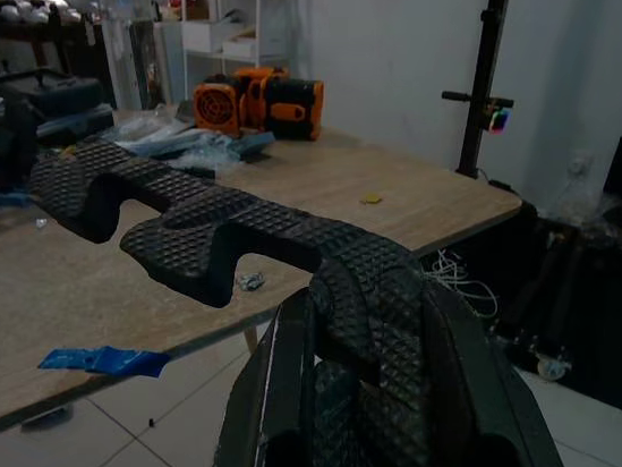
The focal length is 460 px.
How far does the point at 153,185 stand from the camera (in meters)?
0.131

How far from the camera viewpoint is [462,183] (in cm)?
52.7

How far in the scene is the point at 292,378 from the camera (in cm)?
7.2

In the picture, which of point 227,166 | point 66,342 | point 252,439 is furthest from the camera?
point 227,166

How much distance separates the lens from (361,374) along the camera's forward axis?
8.6 cm

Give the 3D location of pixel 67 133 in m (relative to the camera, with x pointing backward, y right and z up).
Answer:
(-0.580, -0.301, 0.124)

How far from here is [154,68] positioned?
2.372 ft

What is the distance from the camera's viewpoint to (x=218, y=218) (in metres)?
0.118

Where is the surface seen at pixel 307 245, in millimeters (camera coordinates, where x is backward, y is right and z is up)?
(-107, -1, -3)

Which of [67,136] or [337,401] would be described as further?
[67,136]

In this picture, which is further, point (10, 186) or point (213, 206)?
point (10, 186)

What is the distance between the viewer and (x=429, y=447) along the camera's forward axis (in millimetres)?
73

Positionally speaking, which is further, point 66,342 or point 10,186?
point 10,186

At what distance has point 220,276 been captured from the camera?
0.370 ft

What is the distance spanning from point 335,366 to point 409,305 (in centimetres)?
1.9

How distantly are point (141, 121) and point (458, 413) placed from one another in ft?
2.281

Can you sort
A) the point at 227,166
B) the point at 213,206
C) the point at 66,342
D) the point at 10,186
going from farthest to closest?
1. the point at 227,166
2. the point at 10,186
3. the point at 66,342
4. the point at 213,206

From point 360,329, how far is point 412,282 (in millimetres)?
16

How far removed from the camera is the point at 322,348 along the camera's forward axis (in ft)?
0.298

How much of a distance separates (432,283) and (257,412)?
4.7 cm

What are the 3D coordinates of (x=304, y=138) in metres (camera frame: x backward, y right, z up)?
(-0.685, -0.010, 0.140)

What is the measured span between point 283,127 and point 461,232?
0.356 m
